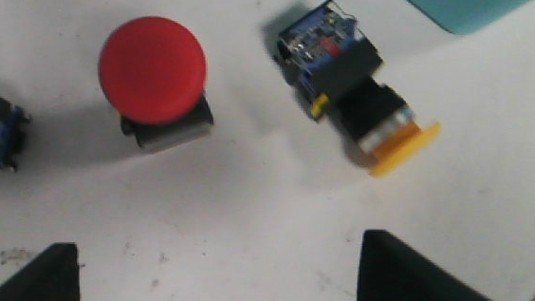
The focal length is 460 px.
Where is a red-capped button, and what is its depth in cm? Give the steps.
Location: (152, 65)
Edge pixels: (99, 70), (206, 70)
Apparent size = 206 - 99 = 107 px
Physical size ≈ 3.8 cm
Depth = focal length × physical size / apparent size = 460 × 3.8 / 107 = 16.3 cm
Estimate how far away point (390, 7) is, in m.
0.253
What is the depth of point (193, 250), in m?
0.227
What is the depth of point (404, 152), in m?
0.203
